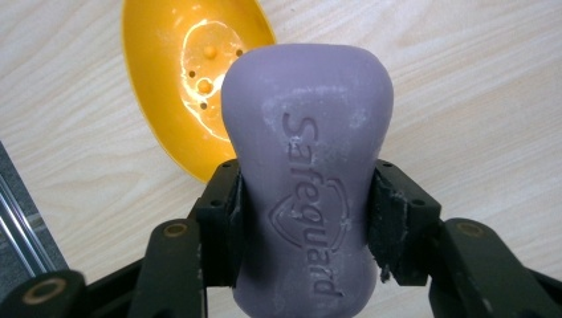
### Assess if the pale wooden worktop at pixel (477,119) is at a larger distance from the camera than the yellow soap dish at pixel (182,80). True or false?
true

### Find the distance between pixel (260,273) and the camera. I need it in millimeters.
Looks like 86 millimeters.

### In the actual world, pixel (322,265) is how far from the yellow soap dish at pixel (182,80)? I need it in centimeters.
Just about 13.3 centimeters.

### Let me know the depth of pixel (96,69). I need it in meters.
I'd estimate 0.202 meters.

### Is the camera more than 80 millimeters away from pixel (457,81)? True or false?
true

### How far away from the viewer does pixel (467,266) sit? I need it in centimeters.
5.5 centimeters from the camera.

